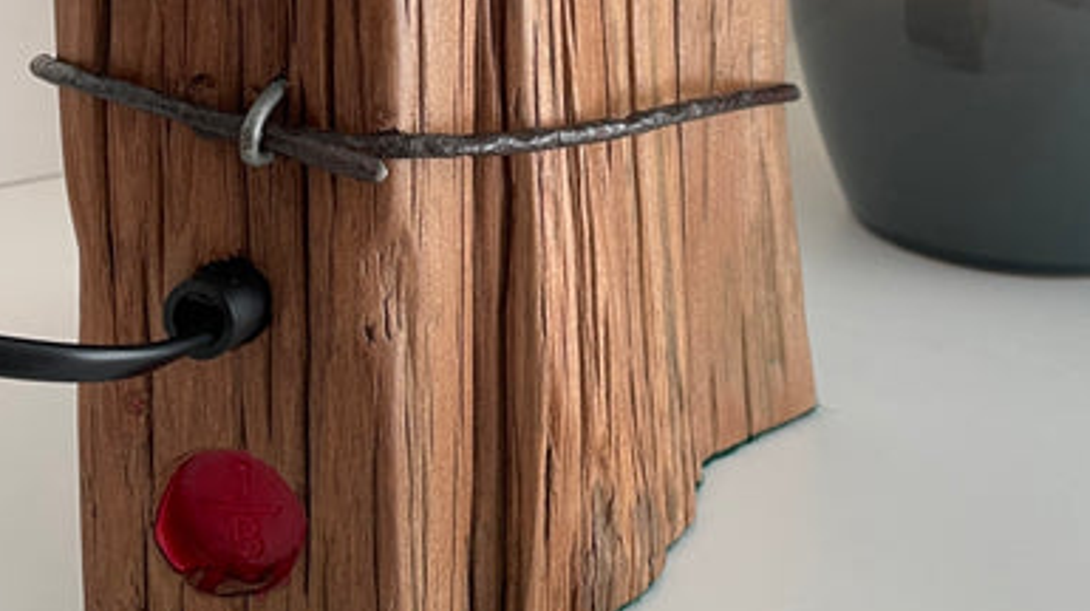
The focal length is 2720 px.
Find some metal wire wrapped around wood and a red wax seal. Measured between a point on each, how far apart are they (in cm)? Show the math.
Metal wire wrapped around wood: at (383, 145), depth ≈ 50.1 cm
Red wax seal: at (230, 524), depth ≈ 51.8 cm
Difference in the image plane ≈ 8.0 cm
Depth difference = 51.8 - 50.1 = 1.7 cm
Straight-line distance = √(difference in the image plane² + depth difference²) = √(8.0² + 1.7²) = 8.2 cm
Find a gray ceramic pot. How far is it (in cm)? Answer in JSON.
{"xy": [1037, 26], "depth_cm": 72.5}
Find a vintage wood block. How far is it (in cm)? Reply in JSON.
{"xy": [417, 9], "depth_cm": 50.6}
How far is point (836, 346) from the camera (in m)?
0.708
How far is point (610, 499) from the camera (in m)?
0.551
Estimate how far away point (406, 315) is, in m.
0.506
